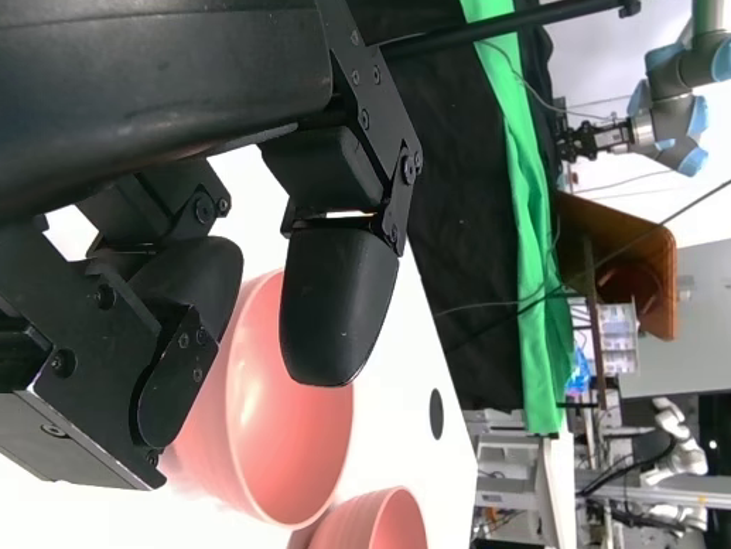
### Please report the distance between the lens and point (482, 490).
59.5 inches

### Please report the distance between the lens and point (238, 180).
13.7 inches

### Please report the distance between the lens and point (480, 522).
125.3 inches

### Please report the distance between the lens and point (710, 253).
66.2 inches

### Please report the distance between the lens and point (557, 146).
53.2 inches

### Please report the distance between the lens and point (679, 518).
119.2 inches

